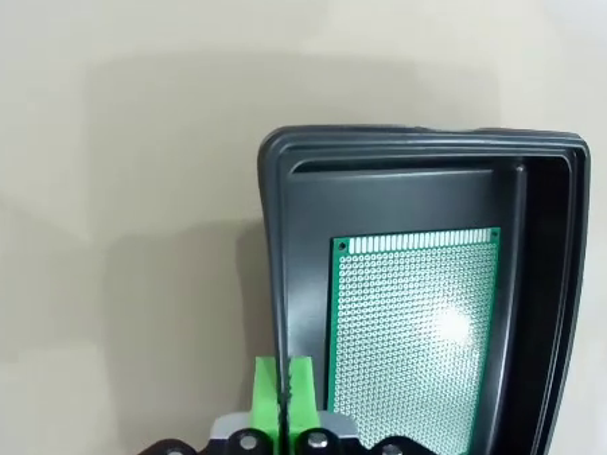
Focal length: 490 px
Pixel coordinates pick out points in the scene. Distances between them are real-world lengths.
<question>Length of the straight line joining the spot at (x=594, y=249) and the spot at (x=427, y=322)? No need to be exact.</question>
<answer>21 cm</answer>
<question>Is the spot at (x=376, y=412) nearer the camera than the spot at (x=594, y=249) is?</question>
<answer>yes</answer>
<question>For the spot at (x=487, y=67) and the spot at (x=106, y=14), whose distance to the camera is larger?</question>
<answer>the spot at (x=487, y=67)</answer>
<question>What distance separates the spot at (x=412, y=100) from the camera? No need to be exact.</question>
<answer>21 cm</answer>
